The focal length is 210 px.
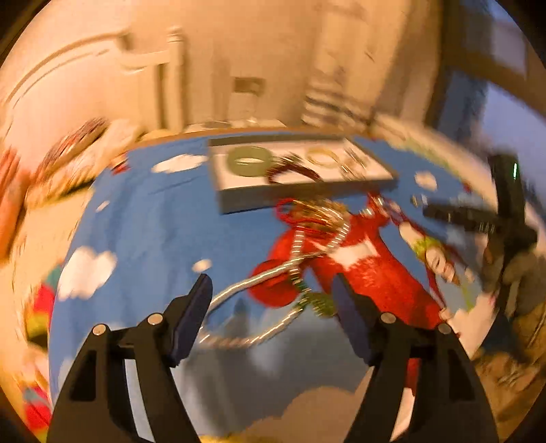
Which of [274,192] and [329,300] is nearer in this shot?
[329,300]

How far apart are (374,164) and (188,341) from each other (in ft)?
1.313

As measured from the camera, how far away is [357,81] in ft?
2.297

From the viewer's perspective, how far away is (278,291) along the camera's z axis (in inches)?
6.84

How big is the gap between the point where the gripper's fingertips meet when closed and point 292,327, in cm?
5.3

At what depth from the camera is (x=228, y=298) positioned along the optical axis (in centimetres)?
16.3

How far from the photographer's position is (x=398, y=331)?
63 millimetres

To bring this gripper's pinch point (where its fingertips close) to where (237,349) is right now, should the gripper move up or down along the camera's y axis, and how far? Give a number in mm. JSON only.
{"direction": "down", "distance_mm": 57}

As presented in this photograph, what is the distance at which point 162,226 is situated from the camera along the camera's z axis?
8.44 inches

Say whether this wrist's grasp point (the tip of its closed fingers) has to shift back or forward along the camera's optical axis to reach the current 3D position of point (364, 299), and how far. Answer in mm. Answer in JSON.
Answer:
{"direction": "back", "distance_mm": 44}

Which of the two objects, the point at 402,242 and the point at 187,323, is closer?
the point at 187,323

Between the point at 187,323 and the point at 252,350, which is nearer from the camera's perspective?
the point at 187,323

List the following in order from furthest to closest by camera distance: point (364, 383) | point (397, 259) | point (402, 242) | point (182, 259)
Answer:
point (402, 242) → point (397, 259) → point (182, 259) → point (364, 383)

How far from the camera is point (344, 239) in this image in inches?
8.84

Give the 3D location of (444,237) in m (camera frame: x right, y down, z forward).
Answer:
(0.268, 0.020, 0.245)

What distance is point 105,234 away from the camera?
0.628 feet

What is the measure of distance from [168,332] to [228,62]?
1.164 m

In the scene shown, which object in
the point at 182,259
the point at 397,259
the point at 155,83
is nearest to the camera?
the point at 182,259

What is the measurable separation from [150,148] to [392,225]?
18.16 inches

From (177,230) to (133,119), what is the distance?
1023mm

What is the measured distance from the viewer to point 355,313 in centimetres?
8.1

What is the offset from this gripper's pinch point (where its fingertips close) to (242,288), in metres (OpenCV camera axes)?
(-0.025, 0.019, 0.041)

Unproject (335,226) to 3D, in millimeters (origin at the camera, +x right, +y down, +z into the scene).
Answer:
(74, 2, 238)

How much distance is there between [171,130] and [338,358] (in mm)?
1154

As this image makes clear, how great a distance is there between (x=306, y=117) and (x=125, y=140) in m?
0.828

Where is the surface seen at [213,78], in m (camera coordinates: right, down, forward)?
(-0.301, -0.747, 0.858)

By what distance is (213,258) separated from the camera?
0.632 feet
